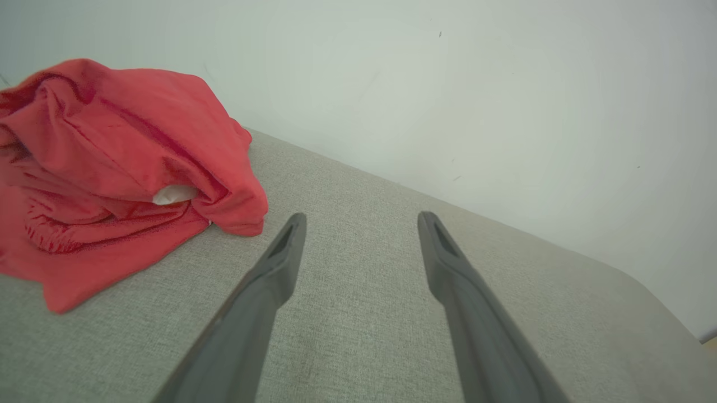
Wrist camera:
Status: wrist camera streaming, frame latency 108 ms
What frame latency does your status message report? 108 ms
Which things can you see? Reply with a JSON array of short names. ["red cloth", "grey surface", "pale wall", "gripper fingers"]
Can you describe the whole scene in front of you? A crumpled red piece of fabric, possibly a garment, lies on the left of a grey, fabric-like surface, with a small whitish patch showing among its folds. Two dark gripper fingers reach in from the bottom, open and with nothing between them. A pale wall rises behind the surface.
is the surface at (x=462, y=223) closer than 58 cm to the camera yep
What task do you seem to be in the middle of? Possibly picking up or folding cloth
